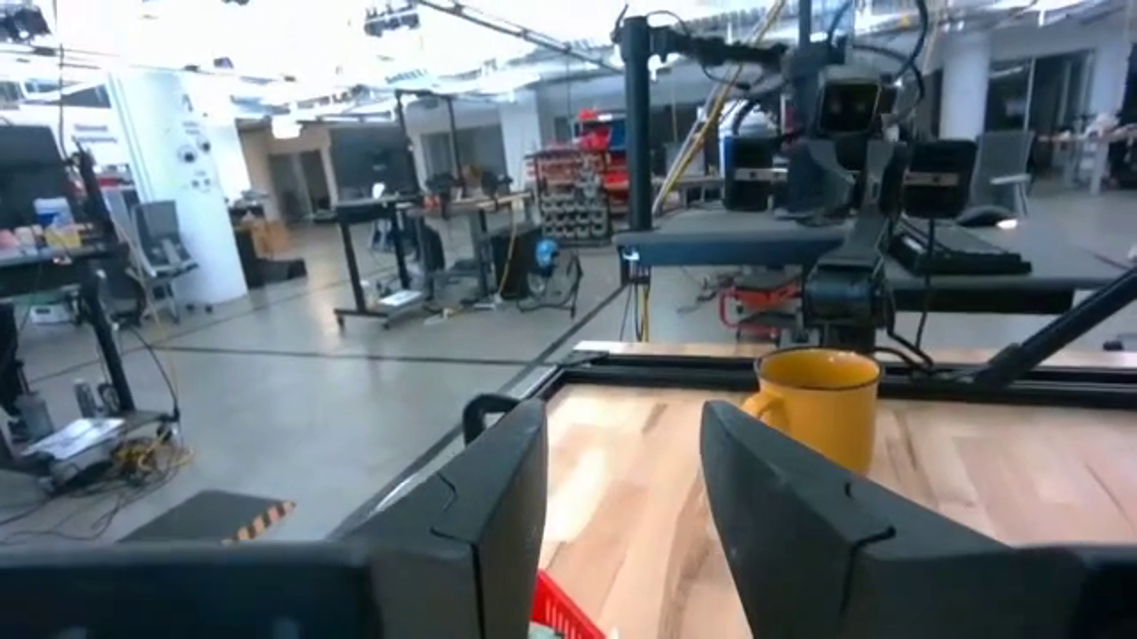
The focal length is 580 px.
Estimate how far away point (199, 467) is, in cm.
248.2
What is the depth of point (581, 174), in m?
4.28
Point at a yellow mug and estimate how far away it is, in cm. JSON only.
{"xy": [814, 398], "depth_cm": 48.9}
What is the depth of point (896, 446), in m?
0.55
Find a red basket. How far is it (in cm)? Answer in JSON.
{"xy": [555, 600], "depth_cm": 33.2}
